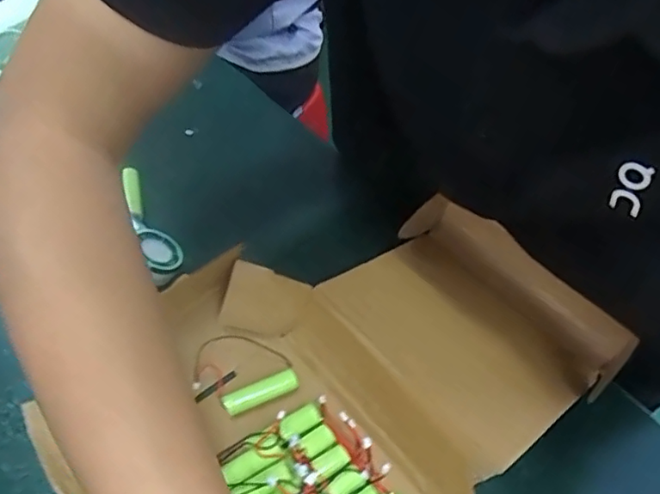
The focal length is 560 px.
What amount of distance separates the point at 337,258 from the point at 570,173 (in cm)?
22.5

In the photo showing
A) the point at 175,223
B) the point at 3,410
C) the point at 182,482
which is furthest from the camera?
the point at 175,223

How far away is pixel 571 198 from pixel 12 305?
0.238 m

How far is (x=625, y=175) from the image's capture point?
215 millimetres

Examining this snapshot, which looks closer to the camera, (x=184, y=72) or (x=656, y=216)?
(x=656, y=216)

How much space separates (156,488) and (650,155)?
211 millimetres

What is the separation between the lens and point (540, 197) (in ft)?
0.903

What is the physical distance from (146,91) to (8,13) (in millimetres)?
343

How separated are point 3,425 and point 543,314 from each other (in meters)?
0.377

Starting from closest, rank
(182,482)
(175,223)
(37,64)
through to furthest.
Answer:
(182,482)
(37,64)
(175,223)

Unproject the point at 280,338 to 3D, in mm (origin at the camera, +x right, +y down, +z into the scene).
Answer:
(-35, 64, 391)

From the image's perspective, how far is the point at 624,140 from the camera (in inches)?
8.01

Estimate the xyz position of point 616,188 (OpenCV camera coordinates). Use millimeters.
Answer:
(109, -22, 222)

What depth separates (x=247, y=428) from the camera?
0.353 m

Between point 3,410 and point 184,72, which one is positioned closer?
point 184,72

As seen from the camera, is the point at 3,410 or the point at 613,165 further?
the point at 3,410

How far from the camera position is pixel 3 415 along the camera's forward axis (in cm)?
34.7

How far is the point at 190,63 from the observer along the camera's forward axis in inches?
11.25

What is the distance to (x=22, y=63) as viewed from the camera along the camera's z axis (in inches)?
10.79

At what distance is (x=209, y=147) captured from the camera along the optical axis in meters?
0.495

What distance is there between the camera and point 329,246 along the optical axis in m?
0.447

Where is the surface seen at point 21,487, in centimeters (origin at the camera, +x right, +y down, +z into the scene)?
(-18.5, 14.4, 32.2)

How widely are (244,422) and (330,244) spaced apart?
15.8 centimetres
